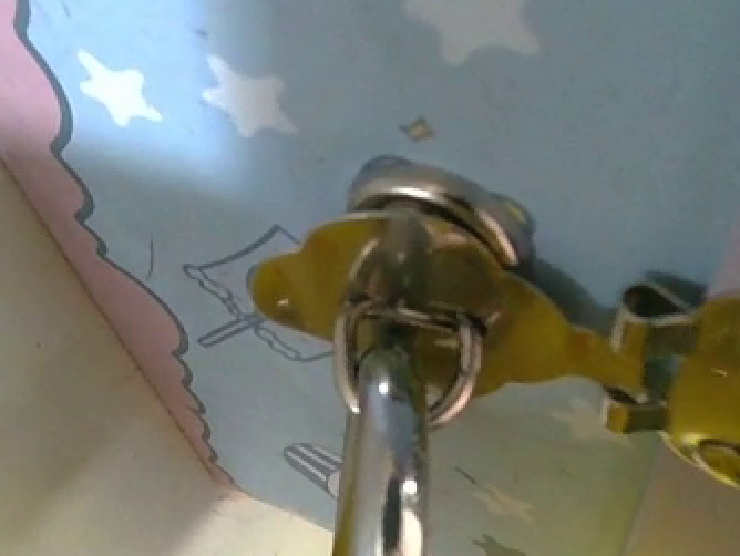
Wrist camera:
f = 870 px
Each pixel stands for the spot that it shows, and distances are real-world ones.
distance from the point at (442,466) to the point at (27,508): 4.7 cm
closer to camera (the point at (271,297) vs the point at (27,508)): the point at (271,297)
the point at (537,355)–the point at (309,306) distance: 2.0 cm
